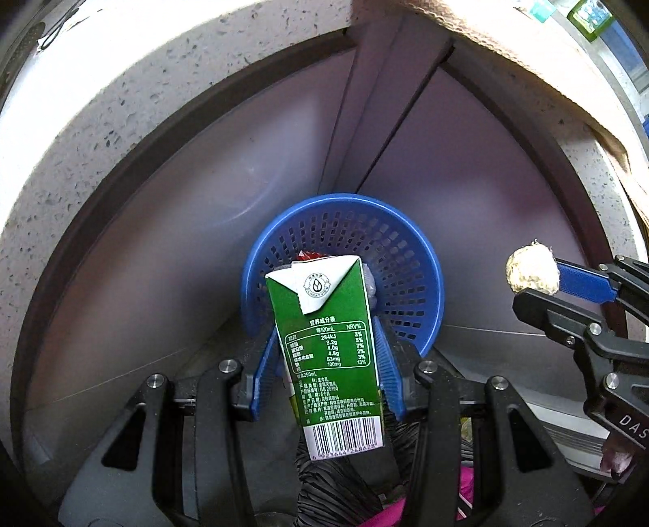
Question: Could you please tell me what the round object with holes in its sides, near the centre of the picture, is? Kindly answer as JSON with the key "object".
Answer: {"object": "blue plastic basket"}

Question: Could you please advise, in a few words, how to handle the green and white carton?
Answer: Grip its sides gently, without crushing.

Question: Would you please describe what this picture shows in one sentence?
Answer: A black gripper with blue fingertips holds a green and white carton in front of a round blue basket, beside a speckled countertop and purplish cabinet fronts, while another gripper appears at the right.

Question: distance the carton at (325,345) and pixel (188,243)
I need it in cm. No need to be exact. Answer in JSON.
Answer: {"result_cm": 14}

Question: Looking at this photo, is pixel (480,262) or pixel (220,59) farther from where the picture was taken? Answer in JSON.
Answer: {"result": "pixel (480,262)"}

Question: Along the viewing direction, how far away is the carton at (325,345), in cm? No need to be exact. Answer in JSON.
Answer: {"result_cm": 10}

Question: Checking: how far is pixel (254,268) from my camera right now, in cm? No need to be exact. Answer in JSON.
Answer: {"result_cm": 29}

